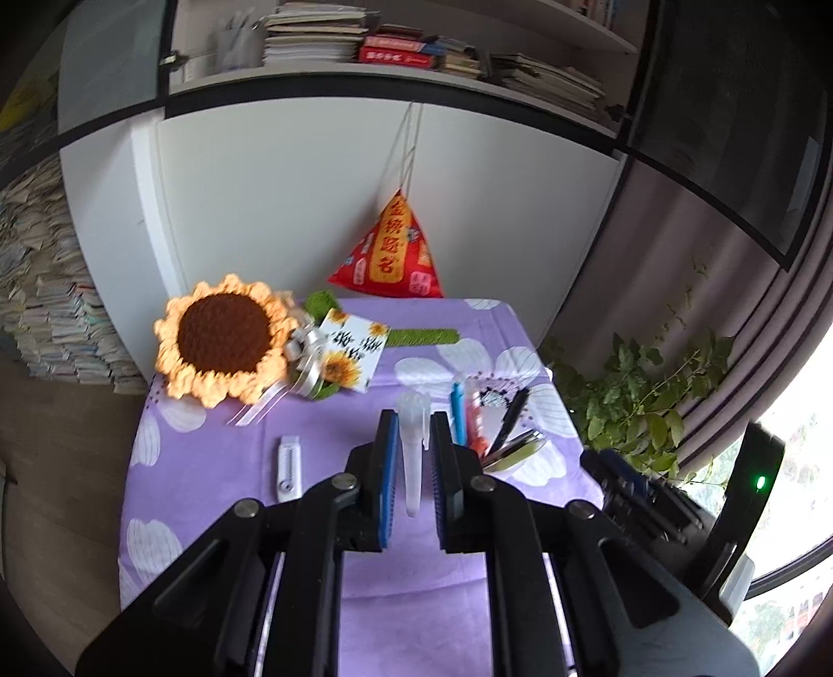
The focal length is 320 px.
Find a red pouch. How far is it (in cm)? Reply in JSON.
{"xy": [391, 262], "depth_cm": 54.8}
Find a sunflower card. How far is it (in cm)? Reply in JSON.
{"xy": [357, 341], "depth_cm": 41.0}
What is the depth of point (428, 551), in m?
0.266
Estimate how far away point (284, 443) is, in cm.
31.1
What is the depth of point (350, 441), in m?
0.341
